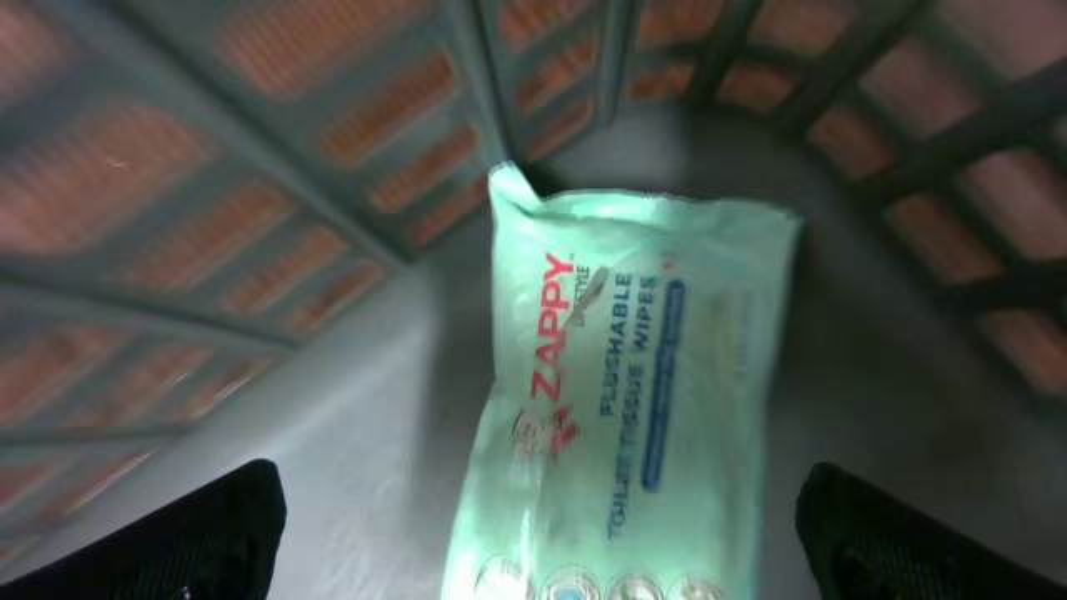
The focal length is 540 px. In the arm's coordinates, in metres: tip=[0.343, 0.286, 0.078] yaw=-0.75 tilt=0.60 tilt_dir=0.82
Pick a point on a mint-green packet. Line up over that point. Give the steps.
Mint-green packet: at (609, 514)
Where the gripper would land: (532, 462)
Error right in the picture ≈ 0.019 m
Error up in the picture ≈ -0.013 m
Picture right, in the arm's axes = (cos(yaw), sin(yaw)) = (cos(-0.75), sin(-0.75)) = (0.732, -0.682)
Picture up, in the arm's axes = (-sin(yaw), cos(yaw)) = (0.682, 0.732)
Move = error right × picture right + error up × picture up = 0.019 × (0.732, -0.682) + (-0.013) × (0.682, 0.732) = (0.005, -0.022) m
Goal = tip + move = (0.343, 0.286) + (0.005, -0.022) = (0.348, 0.264) m
Length of the move = √(0.005² + (-0.022)²) = 0.023 m
Lined up before moving (within 0.02 m)? 0.023 ≥ 0.02, so no
